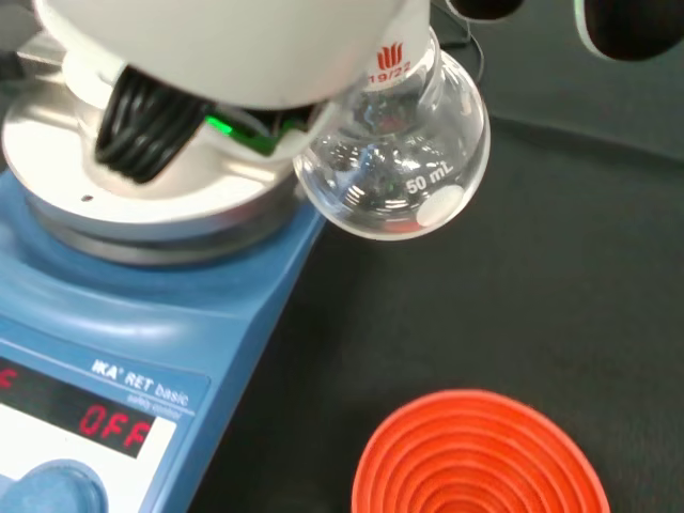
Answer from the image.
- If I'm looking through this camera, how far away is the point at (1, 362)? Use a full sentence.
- The depth at the point at (1, 362) is 26.6 centimetres.
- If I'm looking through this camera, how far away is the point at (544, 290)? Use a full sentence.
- The depth at the point at (544, 290) is 37.1 centimetres.
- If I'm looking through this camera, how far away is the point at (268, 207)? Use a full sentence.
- The depth at the point at (268, 207) is 29.2 centimetres.
